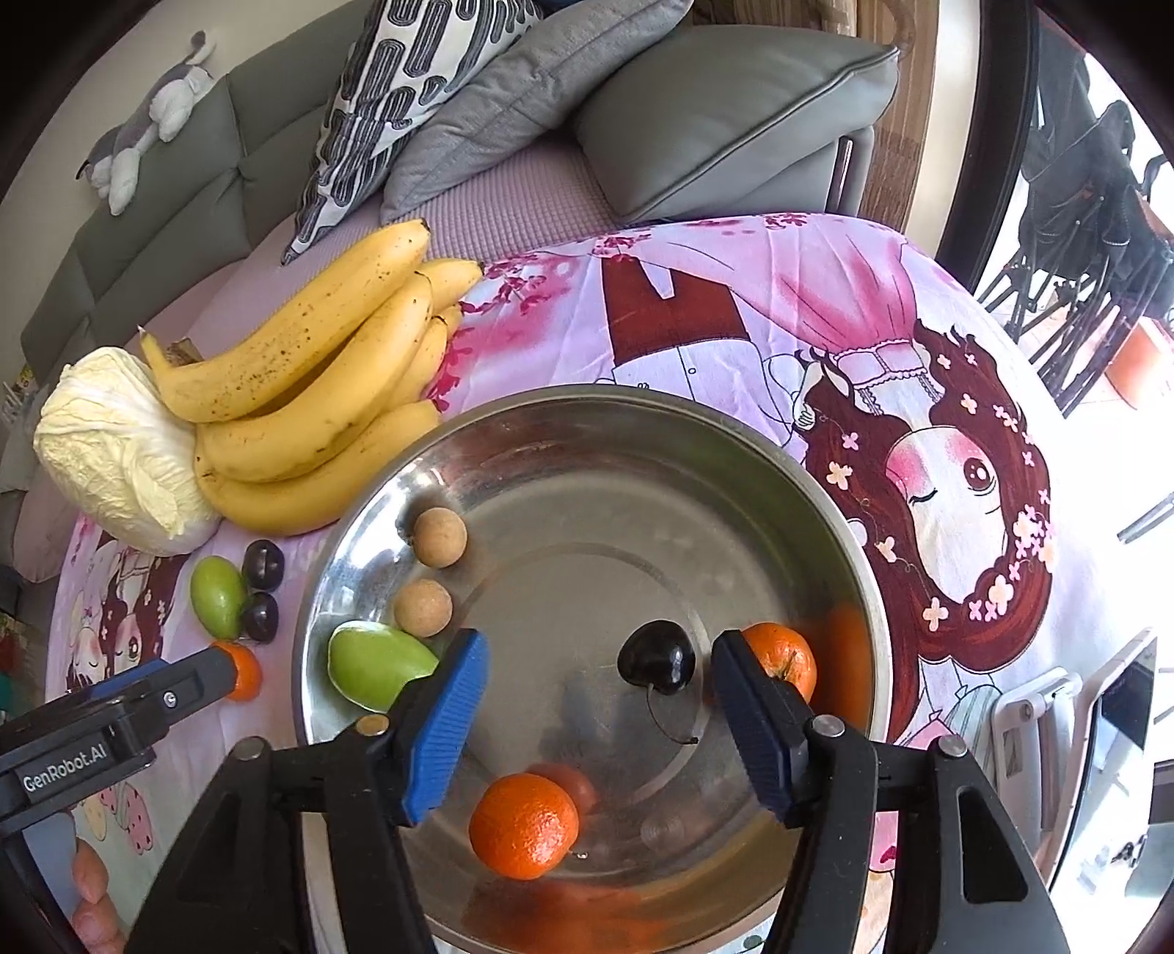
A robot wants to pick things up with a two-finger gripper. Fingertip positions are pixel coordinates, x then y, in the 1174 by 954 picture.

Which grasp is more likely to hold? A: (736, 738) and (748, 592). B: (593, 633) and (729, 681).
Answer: B

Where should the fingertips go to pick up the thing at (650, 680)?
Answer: [[597, 688], [712, 628]]

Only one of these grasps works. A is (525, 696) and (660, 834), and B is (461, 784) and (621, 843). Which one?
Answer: B

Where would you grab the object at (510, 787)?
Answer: [[492, 757], [582, 879]]

